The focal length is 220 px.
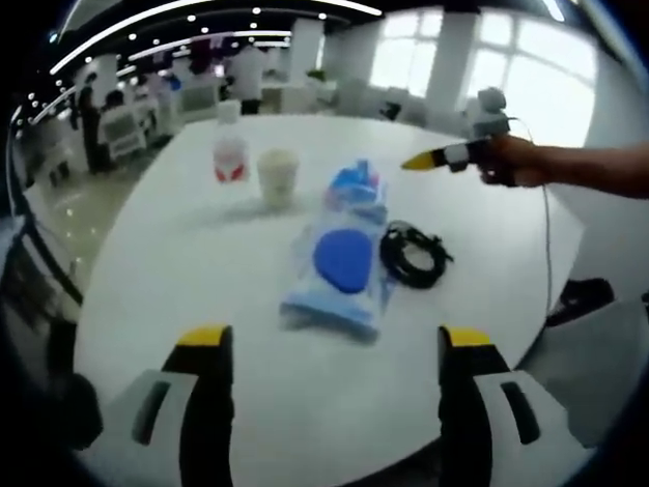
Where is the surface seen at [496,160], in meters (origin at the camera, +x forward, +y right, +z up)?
(0.227, 0.244, 0.118)

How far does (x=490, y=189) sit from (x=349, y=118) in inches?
30.18

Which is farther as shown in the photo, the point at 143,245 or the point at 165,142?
the point at 165,142

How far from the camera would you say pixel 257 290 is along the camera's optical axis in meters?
0.242

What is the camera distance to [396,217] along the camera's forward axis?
1.266ft

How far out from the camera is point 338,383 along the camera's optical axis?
17.6 cm

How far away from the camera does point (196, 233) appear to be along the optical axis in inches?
11.56

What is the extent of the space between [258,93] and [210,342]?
2799 mm

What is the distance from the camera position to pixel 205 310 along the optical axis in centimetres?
21.2

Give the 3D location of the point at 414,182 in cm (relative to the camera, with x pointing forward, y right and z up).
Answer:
(51.2, 22.6, 15.3)

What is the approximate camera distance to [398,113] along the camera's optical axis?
2013mm

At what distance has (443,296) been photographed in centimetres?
26.1

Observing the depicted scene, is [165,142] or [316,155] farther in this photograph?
[165,142]

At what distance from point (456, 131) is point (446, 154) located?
1.930 m

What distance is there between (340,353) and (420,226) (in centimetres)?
27.4

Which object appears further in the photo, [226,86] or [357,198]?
[226,86]

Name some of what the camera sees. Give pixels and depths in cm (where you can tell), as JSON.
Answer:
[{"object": "blue tissue pack", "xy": [356, 189], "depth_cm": 36.3}, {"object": "coiled black cable", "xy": [415, 254]}, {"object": "small bottle", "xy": [229, 158], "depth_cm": 26.7}, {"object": "blue disc", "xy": [342, 262], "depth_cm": 27.4}, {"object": "round white table", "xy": [179, 254], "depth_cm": 26.1}, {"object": "paper cup", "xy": [277, 177], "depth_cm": 31.9}]

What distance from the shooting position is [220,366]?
0.243ft
